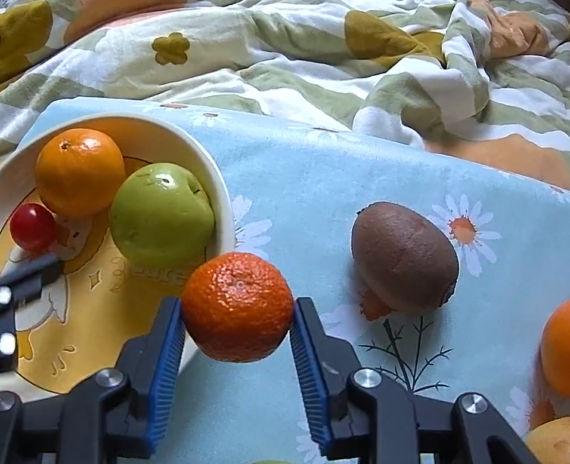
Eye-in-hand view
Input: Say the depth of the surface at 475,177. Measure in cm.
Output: Approximately 23.2 cm
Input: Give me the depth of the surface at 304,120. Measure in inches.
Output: Approximately 17.8 in
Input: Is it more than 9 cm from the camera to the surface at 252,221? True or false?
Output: True
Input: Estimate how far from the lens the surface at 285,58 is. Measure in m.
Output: Approximately 0.557 m
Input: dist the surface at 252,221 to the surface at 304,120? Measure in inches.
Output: Approximately 10.8 in
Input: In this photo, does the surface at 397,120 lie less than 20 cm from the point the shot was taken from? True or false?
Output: False
